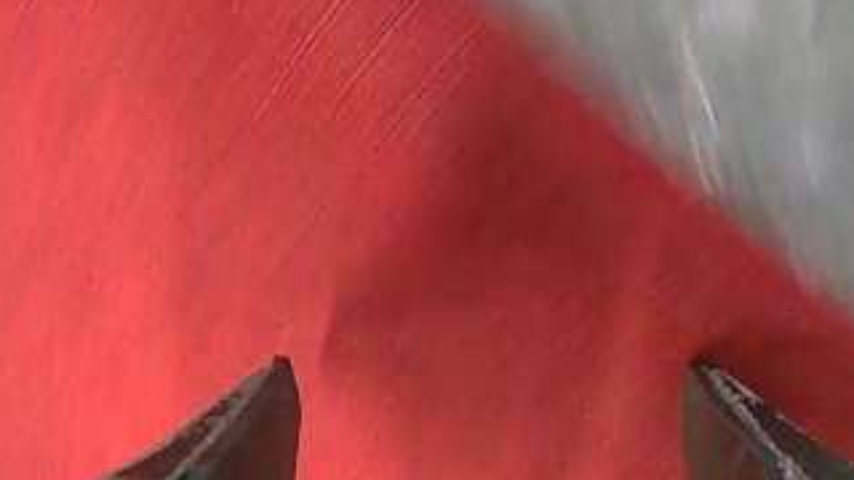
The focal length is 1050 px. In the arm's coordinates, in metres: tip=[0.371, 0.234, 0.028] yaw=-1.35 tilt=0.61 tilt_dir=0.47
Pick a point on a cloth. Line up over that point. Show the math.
Cloth: at (70, 108)
Spot straight below the gripper: (504, 362)
Error right in the image ≈ -0.067 m
Error up in the image ≈ 0.039 m
Image right, in the arm's axes = (cos(yaw), sin(yaw)) = (cos(-1.35), sin(-1.35)) = (0.219, -0.976)
Image up, in the arm's axes = (-sin(yaw), cos(yaw)) = (0.976, 0.219)
Move = error right × image right + error up × image up = -0.067 × (0.219, -0.976) + 0.039 × (0.976, 0.219) = (0.023, 0.074) m
Goal = tip + move = (0.371, 0.234) + (0.023, 0.074) = (0.394, 0.308) m
Length of the move = √(0.023² + 0.074²) = 0.077 m
Lined up to begin with (within 0.02 m)? 0.077 ≥ 0.02, so no
